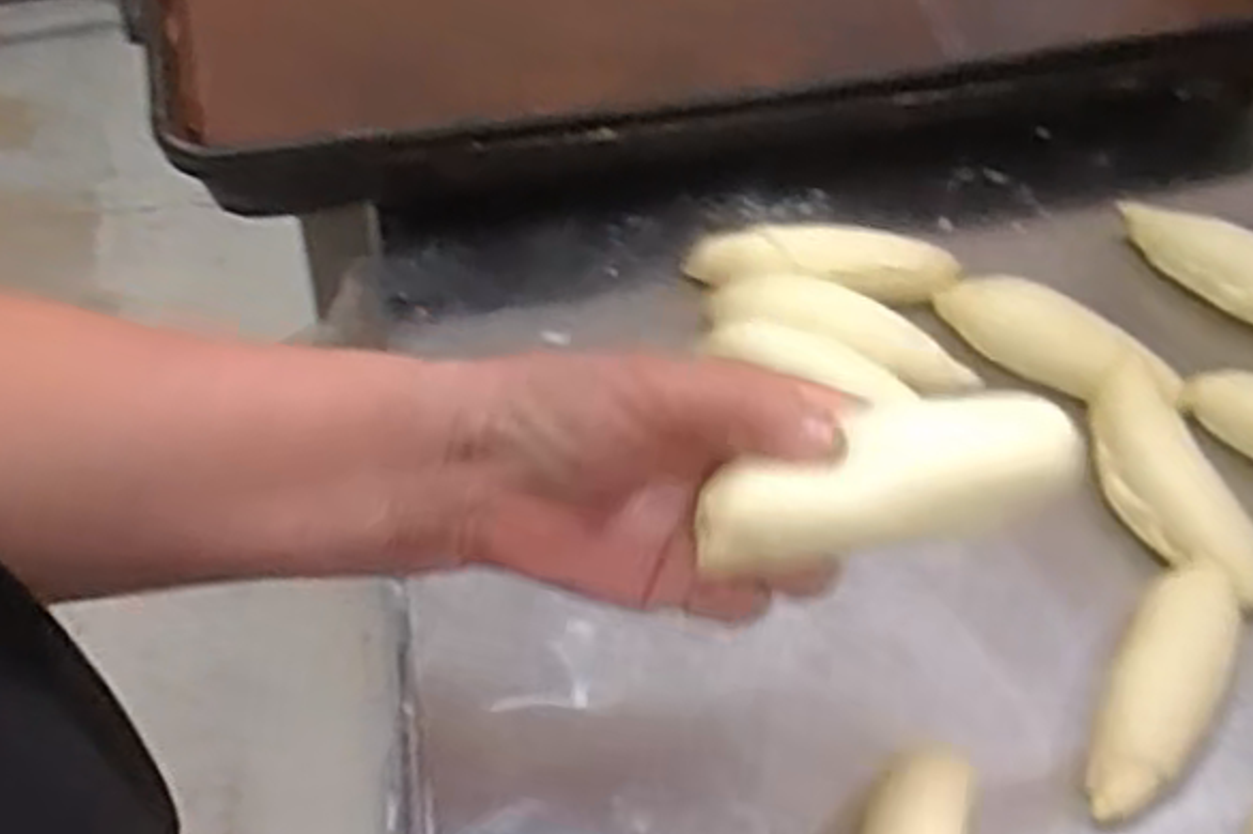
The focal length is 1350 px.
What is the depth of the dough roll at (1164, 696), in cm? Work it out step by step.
Edge pixels: (1207, 564), (1115, 827)
Real size ~ 10.1 cm
Size in pixels = sqrt((1207 - 1115)**2 + (827 - 564)**2) = 279 px
Distance from the camera = focal length * real size / size in pixels = 1350 * 10.1 / 279 = 48.9 cm
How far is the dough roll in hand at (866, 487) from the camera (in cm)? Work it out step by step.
Edge pixels: (694, 526), (1080, 432)
Real size ~ 10.5 cm
Size in pixels = sqrt((1080 - 694)**2 + (526 - 432)**2) = 397 px
Distance from the camera = focal length * real size / size in pixels = 1350 * 10.5 / 397 = 35.7 cm
